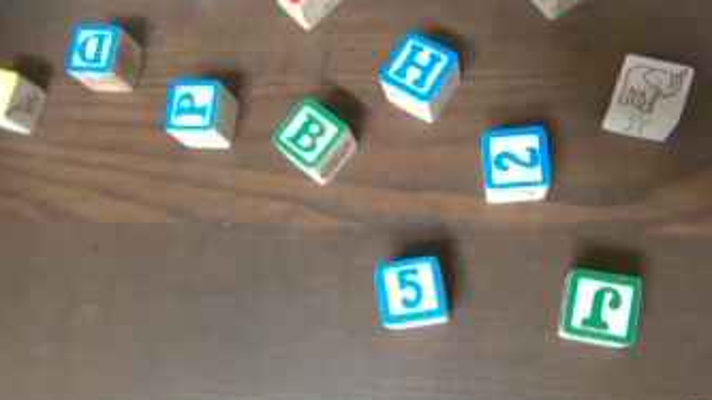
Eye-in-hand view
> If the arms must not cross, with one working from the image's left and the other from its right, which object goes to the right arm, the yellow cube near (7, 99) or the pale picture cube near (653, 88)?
the pale picture cube
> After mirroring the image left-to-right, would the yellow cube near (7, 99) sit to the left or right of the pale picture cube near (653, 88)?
right
